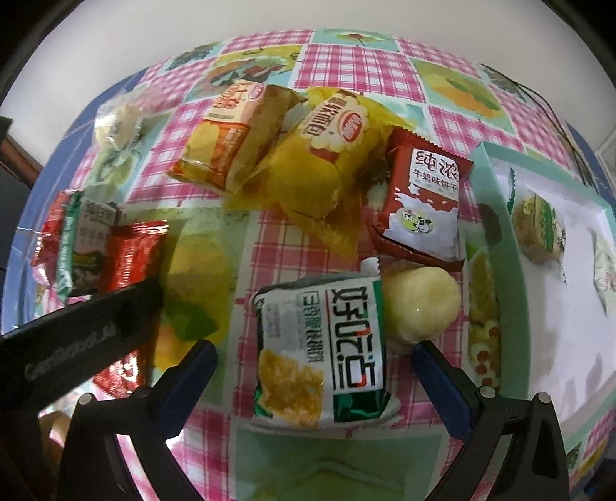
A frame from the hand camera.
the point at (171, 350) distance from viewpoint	11.4 cm
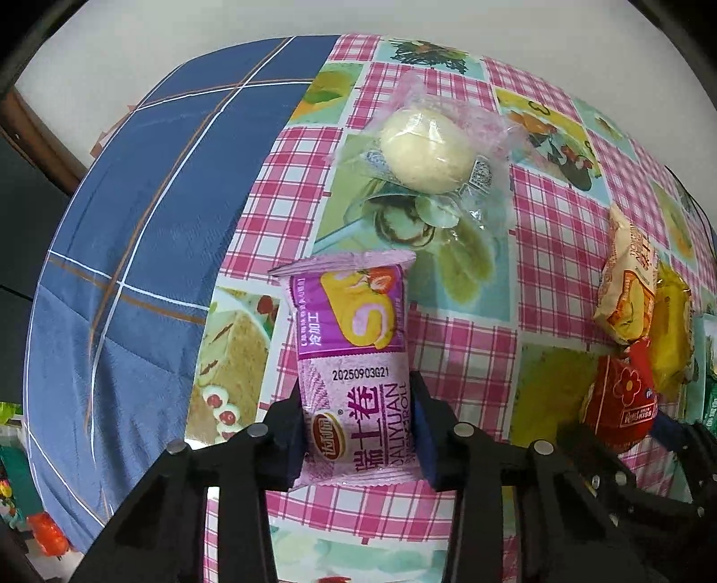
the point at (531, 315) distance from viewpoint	13.5 cm
